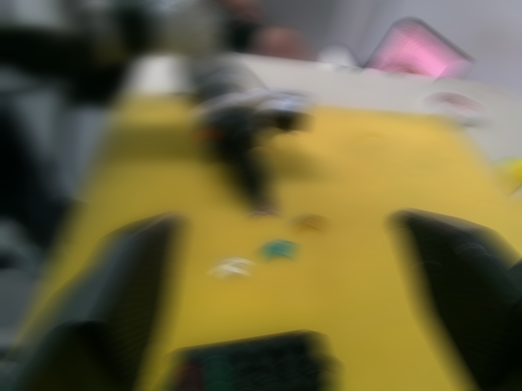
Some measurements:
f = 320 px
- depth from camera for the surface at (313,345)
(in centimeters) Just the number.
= 21.0
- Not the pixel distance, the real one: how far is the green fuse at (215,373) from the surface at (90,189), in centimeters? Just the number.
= 21.7
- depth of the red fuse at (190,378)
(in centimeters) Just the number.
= 17.9
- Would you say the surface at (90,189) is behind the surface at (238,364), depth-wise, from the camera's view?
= Yes
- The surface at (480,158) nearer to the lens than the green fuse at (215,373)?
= No
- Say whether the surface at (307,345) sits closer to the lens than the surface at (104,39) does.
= Yes
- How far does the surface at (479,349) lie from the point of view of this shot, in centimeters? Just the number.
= 6.7
